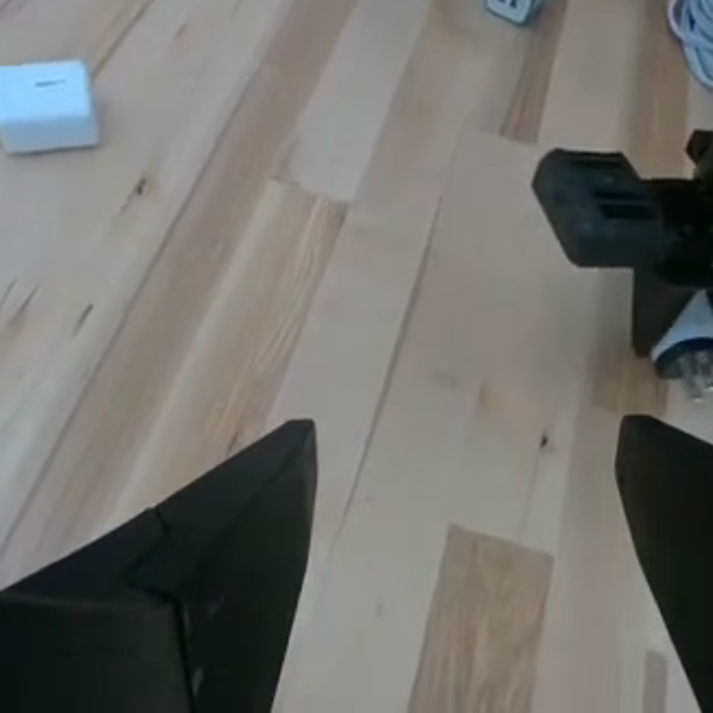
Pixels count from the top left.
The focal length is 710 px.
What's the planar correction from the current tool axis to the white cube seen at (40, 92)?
left by 191mm, then up by 46mm
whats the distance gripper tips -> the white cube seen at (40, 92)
328mm
